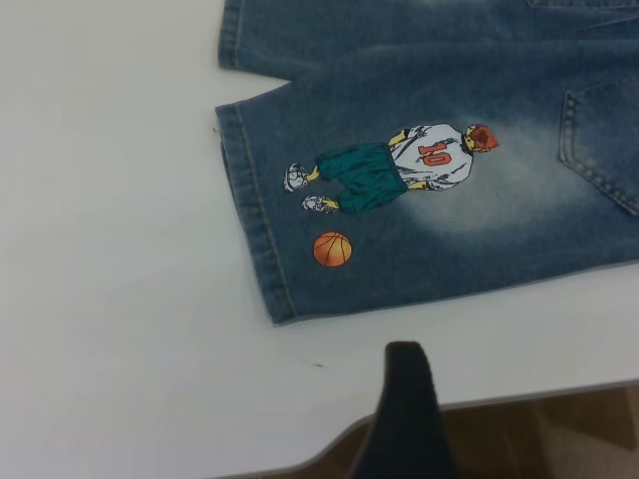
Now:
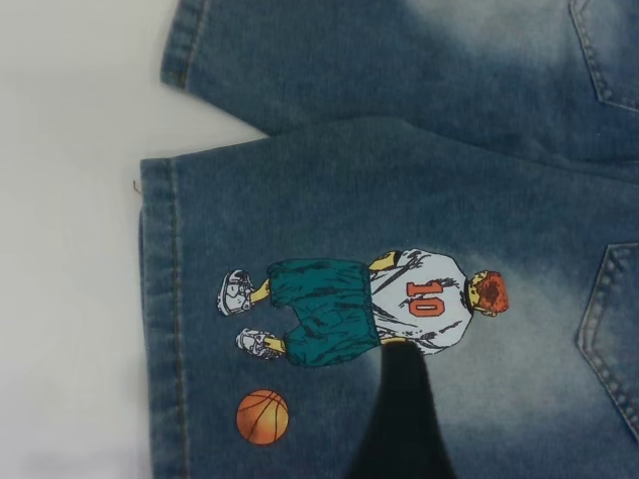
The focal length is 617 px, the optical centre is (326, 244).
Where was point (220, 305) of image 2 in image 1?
[286, 186]
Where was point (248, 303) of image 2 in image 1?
[306, 181]
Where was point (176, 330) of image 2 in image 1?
[259, 206]
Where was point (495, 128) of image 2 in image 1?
[458, 41]
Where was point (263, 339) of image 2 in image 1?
[322, 201]
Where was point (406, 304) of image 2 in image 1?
[420, 159]
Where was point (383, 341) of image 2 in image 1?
[409, 186]
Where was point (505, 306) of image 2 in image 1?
[495, 144]
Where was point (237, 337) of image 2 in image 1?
[303, 203]
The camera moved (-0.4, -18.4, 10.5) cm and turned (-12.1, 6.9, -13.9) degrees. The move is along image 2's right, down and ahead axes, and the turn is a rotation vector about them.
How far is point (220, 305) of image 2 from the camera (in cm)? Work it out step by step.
Match in image 1: (286, 186)
Lens distortion: small
Without the rotation = (286, 186) rotated by (12.1, -6.9, 13.9) degrees = (240, 31)
Shift in y = 31 - 305 = -274 px
Pixels from centre = 31 - 244 = -213 px
Depth = (focal length * move down - pixels from centre * move ahead) / shift = (617 * (-18.4) - (-213) * 10.5) / (-274) = (-11352.8 - (-2236.5)) / (-274) = -9116.3 / (-274) = 33.3 cm
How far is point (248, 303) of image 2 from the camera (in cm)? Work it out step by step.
Match in image 1: (306, 181)
Lens distortion: small
Without the rotation = (306, 181) rotated by (12.1, -6.9, 13.9) degrees = (262, 32)
Shift in y = 32 - 303 = -271 px
Pixels from centre = 32 - 244 = -212 px
Depth = (focal length * move down - pixels from centre * move ahead) / shift = (617 * (-18.4) - (-212) * 10.5) / (-271) = (-11352.8 - (-2226)) / (-271) = -9126.8 / (-271) = 33.7 cm
